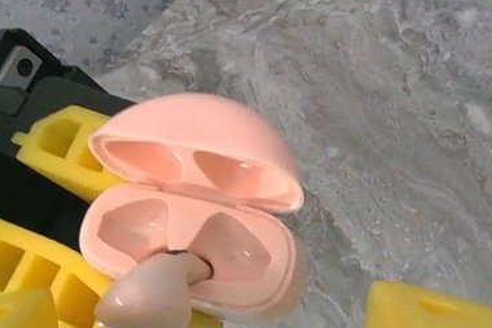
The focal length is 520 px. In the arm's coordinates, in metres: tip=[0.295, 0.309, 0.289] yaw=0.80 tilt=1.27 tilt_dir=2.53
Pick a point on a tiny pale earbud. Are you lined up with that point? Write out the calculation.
Tiny pale earbud: pixel (146, 302)
Going straight down, the gripper lands at: (211, 309)
Error right in the image ~ -0.008 m
Error up in the image ~ -0.001 m
Image right, in the arm's axes = (cos(yaw), sin(yaw)) = (cos(0.80), sin(0.80)) = (0.697, 0.717)
Image up, in the arm's axes = (-sin(yaw), cos(yaw)) = (-0.717, 0.697)
Move = error right * image right + error up * image up = -0.008 * (0.697, 0.717) + (-0.001) * (-0.717, 0.697) = (-0.005, -0.006) m
New position = tip + move = (0.295, 0.309) + (-0.005, -0.006) = (0.290, 0.303) m
Length of the move = sqrt((-0.005)**2 + (-0.006)**2) = 0.008 m
Lined up (within 0.02 m)? 0.008 < 0.02, so yes
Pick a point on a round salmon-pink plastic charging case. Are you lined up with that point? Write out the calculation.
Round salmon-pink plastic charging case: pixel (208, 170)
Going straight down, the gripper lands at: (211, 309)
Error right in the image ~ 0.004 m
Error up in the image ~ 0.026 m
Image right, in the arm's axes = (cos(yaw), sin(yaw)) = (cos(0.80), sin(0.80)) = (0.697, 0.717)
Image up, in the arm's axes = (-sin(yaw), cos(yaw)) = (-0.717, 0.697)
Move = error right * image right + error up * image up = 0.004 * (0.697, 0.717) + 0.026 * (-0.717, 0.697) = (-0.016, 0.021) m
New position = tip + move = (0.295, 0.309) + (-0.016, 0.021) = (0.279, 0.330) m
Length of the move = sqrt((-0.016)**2 + 0.021**2) = 0.026 m
Lined up (within 0.02 m)? 0.026 >= 0.02, so no
